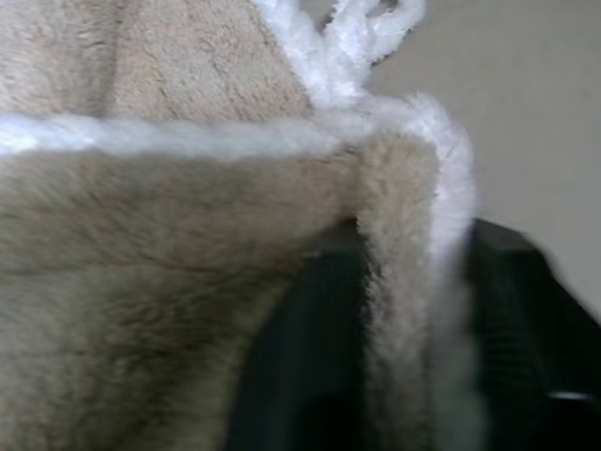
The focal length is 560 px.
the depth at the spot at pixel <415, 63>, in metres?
0.123

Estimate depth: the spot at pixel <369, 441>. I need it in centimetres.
7.6

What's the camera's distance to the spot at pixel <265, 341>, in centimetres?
7.0

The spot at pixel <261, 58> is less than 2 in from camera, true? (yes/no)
No.

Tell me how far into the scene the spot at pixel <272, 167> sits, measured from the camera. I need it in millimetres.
98

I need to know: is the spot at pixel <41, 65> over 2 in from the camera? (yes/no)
Yes.

